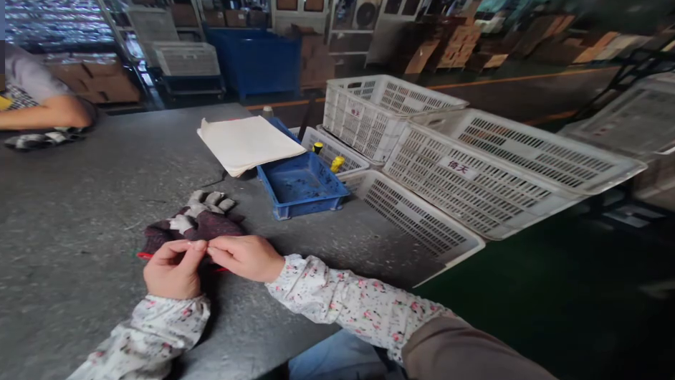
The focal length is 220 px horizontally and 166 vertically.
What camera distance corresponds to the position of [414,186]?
1.030 m

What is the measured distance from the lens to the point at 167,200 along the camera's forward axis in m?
0.408

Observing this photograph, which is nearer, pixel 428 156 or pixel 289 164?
pixel 289 164

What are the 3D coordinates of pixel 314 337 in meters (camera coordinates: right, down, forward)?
(-0.030, 0.259, 0.272)

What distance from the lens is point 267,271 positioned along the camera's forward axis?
262mm

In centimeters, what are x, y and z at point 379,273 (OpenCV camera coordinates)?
(6.6, 18.1, 36.4)

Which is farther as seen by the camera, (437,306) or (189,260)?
(437,306)

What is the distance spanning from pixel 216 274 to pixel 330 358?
0.291 metres

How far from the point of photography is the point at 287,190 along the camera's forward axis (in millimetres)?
490

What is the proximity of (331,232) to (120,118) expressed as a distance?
842 millimetres

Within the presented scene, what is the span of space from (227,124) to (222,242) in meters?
0.445

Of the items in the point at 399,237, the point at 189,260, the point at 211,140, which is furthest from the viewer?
the point at 211,140

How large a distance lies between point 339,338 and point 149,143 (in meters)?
0.768

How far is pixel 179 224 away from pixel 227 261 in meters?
0.152

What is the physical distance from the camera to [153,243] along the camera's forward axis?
0.305m

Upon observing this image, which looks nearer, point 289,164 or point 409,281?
point 409,281

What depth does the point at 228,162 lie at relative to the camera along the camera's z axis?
1.477 feet

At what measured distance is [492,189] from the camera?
808 millimetres

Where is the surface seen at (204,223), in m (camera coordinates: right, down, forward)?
(-0.212, 0.069, 0.321)

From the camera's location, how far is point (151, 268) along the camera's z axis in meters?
0.222

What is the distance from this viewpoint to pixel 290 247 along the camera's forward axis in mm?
371

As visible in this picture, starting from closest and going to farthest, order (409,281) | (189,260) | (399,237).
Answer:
(189,260)
(409,281)
(399,237)

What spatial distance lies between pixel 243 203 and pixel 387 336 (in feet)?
1.204
